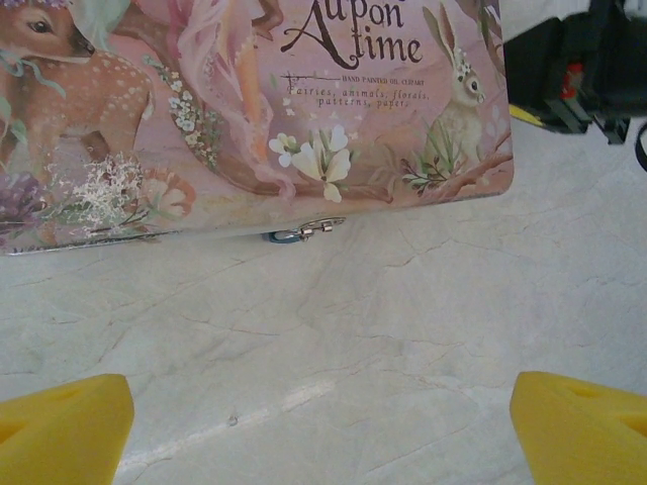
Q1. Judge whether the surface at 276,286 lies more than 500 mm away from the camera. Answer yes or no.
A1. no

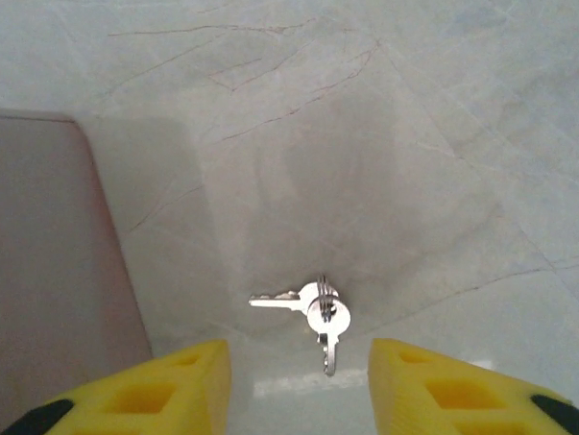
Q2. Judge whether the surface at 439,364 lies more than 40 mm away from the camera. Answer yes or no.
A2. yes

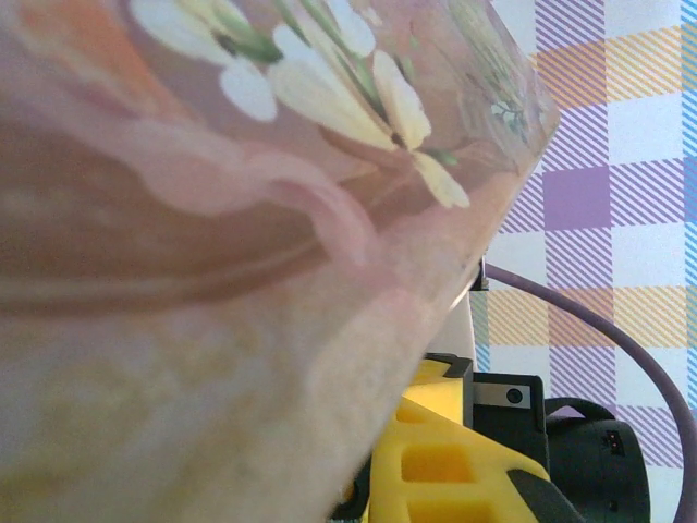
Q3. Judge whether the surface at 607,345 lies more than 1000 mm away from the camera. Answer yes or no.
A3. no

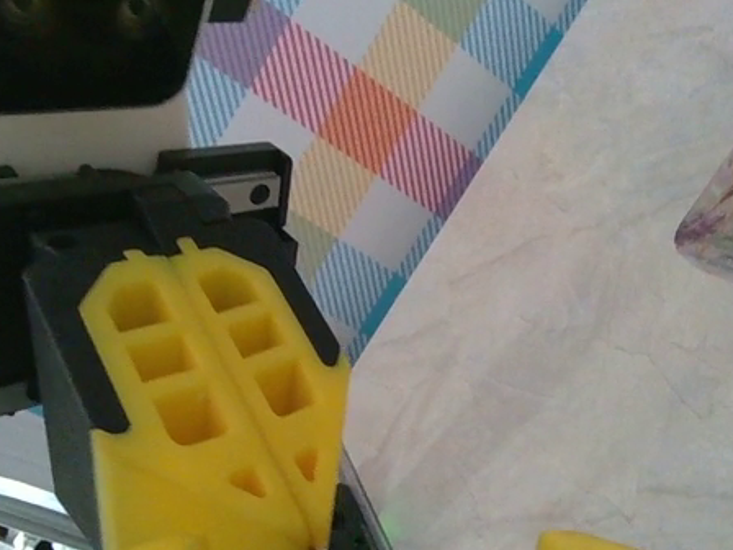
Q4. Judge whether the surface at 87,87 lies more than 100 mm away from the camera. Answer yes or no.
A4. yes

